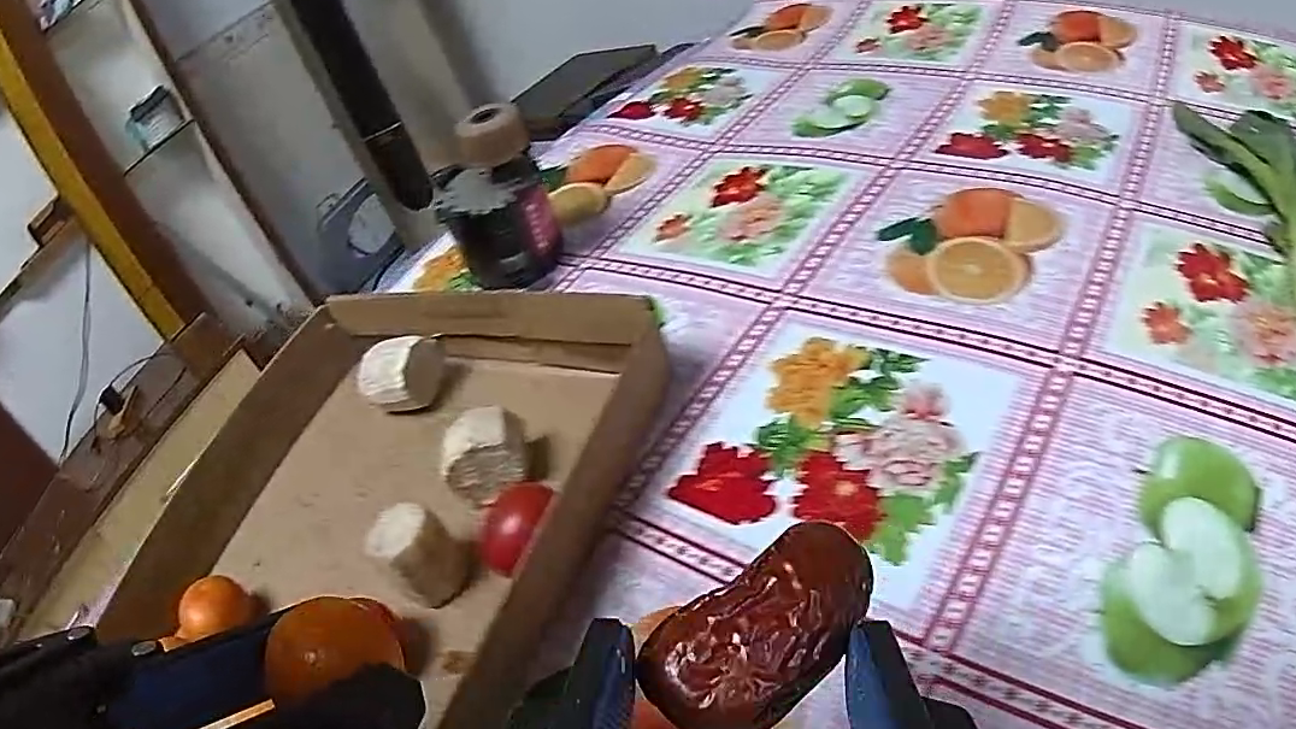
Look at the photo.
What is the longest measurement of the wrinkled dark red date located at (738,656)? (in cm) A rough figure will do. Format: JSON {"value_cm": 4}
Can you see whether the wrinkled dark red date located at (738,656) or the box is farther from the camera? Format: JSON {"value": "box"}
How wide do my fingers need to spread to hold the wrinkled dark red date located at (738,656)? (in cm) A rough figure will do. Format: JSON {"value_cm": 2}
